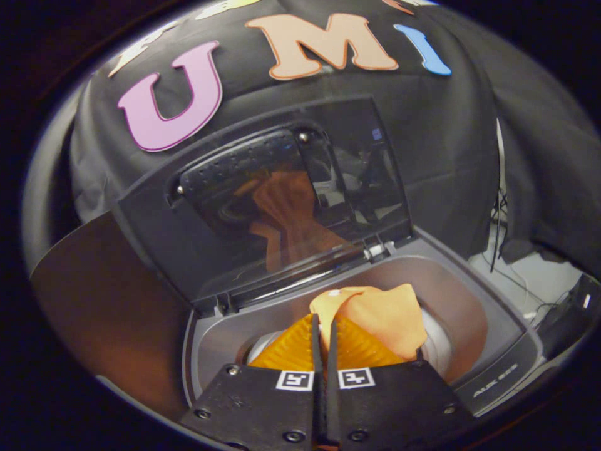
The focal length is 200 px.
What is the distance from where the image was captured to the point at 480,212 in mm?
547

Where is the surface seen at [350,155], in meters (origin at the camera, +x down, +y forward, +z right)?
(-0.153, 0.356, 0.090)

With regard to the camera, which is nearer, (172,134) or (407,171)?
(172,134)

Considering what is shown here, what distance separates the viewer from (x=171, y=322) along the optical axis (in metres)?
0.239

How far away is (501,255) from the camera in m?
0.715

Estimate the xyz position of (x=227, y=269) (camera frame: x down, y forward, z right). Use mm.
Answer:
(103, 408, -157)

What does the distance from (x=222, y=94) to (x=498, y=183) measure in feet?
3.110

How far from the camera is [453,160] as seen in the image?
0.439 m

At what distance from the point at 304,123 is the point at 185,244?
35.5cm

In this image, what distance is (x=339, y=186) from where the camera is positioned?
14.96 inches

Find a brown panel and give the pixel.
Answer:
[102, 313]

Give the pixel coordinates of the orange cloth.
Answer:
(387, 319)

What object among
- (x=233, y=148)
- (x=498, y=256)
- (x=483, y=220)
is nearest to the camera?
(x=233, y=148)

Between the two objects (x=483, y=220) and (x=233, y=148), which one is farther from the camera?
(x=483, y=220)

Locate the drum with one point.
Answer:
(437, 347)

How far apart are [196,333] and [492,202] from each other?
0.998m

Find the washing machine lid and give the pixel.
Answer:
(272, 207)

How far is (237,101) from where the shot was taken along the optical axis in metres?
0.325

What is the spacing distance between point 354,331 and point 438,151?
1.810ft

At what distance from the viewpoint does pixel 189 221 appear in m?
0.368

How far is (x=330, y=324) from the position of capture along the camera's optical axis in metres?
0.119
